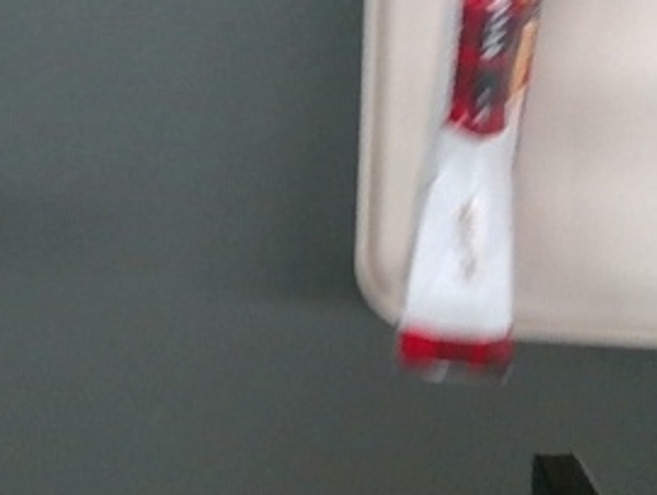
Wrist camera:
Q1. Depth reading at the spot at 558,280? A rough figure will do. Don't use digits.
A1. four hundred nineteen millimetres

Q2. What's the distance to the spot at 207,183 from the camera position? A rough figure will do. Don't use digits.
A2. four hundred twenty millimetres

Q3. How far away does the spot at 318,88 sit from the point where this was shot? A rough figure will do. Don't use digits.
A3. four hundred one millimetres

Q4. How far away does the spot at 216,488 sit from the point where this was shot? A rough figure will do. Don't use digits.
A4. four hundred seventy-five millimetres

